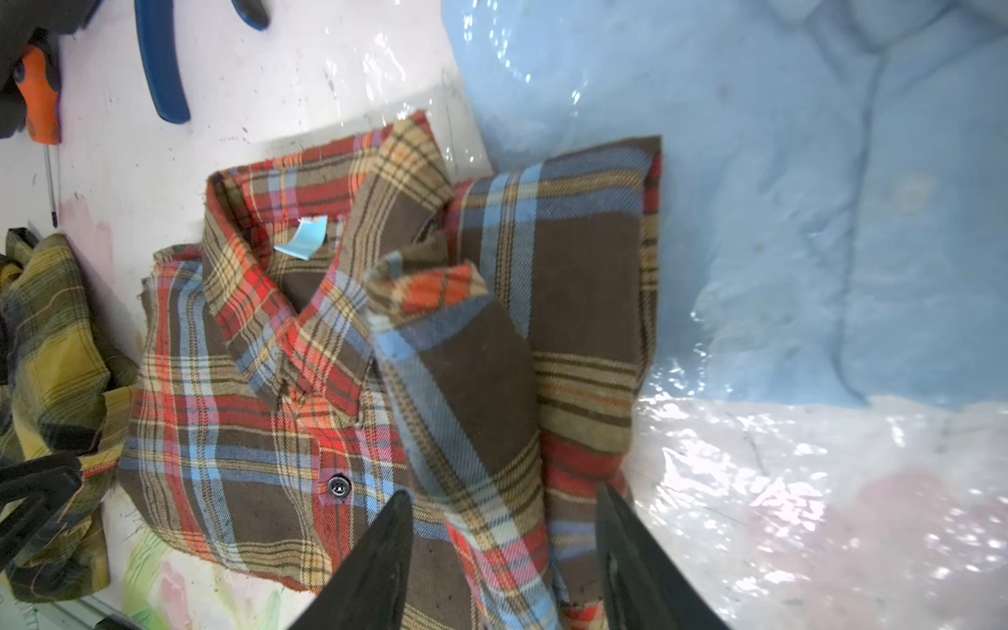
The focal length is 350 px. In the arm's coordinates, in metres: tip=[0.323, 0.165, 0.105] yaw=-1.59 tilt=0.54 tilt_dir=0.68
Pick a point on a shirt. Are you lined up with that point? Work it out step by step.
Shirt: pixel (268, 458)
Spot straight below the gripper: (512, 493)
Error right in the image ≈ -0.166 m
Error up in the image ≈ -0.037 m, ignoring height (the point only appears above the landing spot because of the viewpoint)
Image right, in the arm's axes = (cos(yaw), sin(yaw)) = (cos(-1.59), sin(-1.59)) = (-0.019, -1.000)
Image up, in the arm's axes = (-sin(yaw), cos(yaw)) = (1.000, -0.019)
Move = error right × image right + error up × image up = -0.166 × (-0.019, -1.000) + (-0.037) × (1.000, -0.019) = (-0.034, 0.167) m
Goal = tip + move = (0.323, 0.165) + (-0.034, 0.167) = (0.289, 0.332) m
Length of the move = √((-0.034)² + 0.167²) = 0.170 m
Lined up (within 0.02 m)? 0.170 ≥ 0.02, so no
